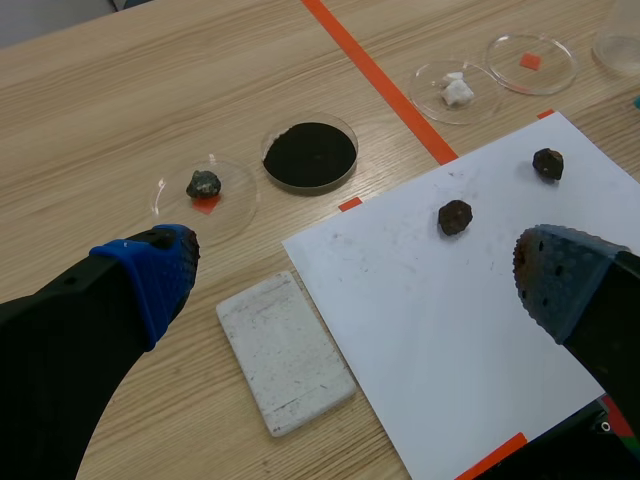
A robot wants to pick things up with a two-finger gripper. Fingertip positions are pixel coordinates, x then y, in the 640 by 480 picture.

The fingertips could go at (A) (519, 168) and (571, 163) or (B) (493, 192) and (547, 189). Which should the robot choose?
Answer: A

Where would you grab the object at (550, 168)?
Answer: [[522, 169], [569, 165]]

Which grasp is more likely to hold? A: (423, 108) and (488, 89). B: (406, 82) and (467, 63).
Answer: A

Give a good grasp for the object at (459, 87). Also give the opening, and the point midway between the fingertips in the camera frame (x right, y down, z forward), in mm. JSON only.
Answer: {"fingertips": [[441, 74], [467, 111]], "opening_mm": 56, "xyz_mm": [130, -154, 390]}

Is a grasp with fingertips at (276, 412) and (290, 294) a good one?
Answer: No

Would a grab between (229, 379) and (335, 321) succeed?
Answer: Yes

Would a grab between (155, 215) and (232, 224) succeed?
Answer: No

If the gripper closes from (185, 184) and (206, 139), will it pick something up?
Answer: No

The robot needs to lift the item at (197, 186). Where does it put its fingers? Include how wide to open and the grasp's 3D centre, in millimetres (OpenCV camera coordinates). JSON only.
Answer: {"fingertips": [[200, 209], [210, 168]], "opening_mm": 44, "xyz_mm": [-104, -52, 347]}

